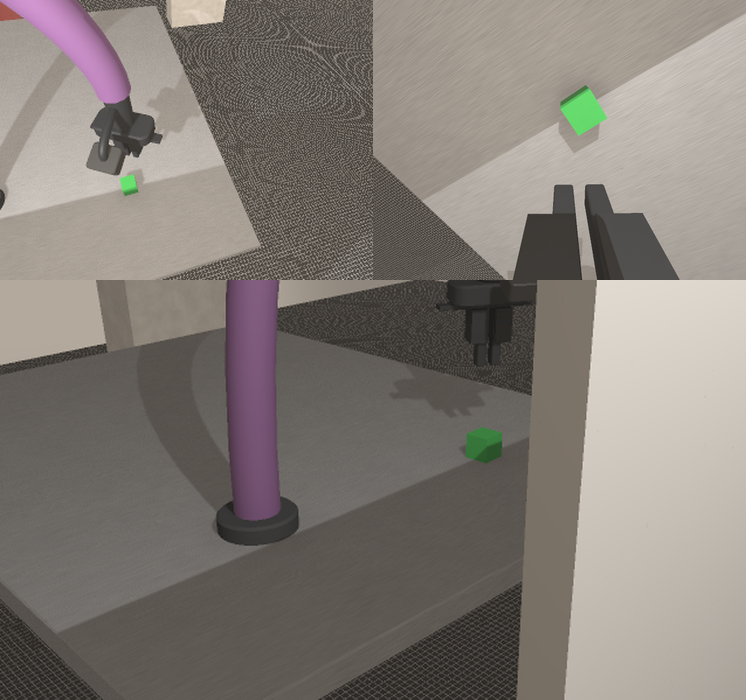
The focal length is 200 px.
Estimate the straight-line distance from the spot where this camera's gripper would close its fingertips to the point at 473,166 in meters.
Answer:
0.173

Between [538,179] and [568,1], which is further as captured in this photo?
[538,179]

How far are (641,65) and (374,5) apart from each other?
0.860 ft

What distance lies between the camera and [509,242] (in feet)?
0.982

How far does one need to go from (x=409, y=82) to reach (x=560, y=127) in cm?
16.8

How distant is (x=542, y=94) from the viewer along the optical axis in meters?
0.216

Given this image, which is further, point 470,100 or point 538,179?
point 538,179

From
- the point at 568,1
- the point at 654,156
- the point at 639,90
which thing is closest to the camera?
the point at 568,1

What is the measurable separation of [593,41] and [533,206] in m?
0.217

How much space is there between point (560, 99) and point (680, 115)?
13.8cm

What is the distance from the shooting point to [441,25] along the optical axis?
191mm

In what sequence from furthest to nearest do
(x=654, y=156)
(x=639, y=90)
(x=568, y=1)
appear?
1. (x=654, y=156)
2. (x=639, y=90)
3. (x=568, y=1)

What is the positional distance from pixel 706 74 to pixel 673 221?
200 mm

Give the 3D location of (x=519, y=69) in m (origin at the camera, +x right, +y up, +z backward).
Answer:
(-0.042, 0.073, -0.206)

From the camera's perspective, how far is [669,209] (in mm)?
276

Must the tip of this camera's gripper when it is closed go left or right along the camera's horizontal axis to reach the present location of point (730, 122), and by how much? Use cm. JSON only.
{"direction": "right", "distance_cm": 18.4}

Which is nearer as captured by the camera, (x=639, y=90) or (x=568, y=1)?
(x=568, y=1)

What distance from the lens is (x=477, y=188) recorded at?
263 mm

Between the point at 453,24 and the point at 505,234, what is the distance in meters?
0.272

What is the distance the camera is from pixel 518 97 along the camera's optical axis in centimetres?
21.7

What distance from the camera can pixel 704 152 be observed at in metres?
0.243

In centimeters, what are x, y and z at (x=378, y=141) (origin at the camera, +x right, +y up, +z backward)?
(-21.5, -0.1, -23.6)

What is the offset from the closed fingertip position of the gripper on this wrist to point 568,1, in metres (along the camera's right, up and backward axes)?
(-0.004, 0.163, -0.058)

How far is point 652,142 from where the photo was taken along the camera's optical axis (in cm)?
23.8

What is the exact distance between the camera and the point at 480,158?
24.6 cm

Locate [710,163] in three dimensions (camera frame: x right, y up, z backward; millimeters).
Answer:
(189, -30, -249)
